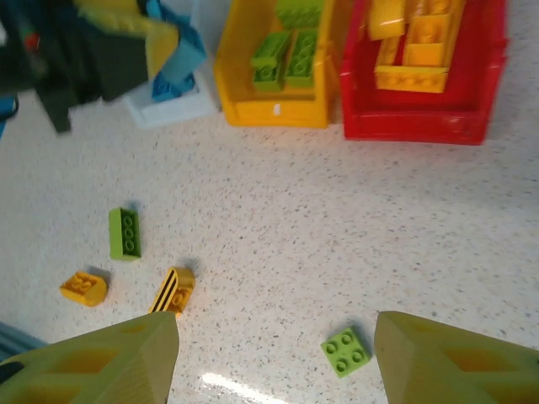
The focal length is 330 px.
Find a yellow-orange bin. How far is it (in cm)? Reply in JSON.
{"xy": [248, 107], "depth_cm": 36.2}
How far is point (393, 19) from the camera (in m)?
0.30
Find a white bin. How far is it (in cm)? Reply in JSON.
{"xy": [200, 101], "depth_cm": 38.9}
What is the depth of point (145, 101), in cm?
43.4
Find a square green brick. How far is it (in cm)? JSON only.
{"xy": [343, 349], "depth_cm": 28.6}
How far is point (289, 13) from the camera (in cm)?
38.9
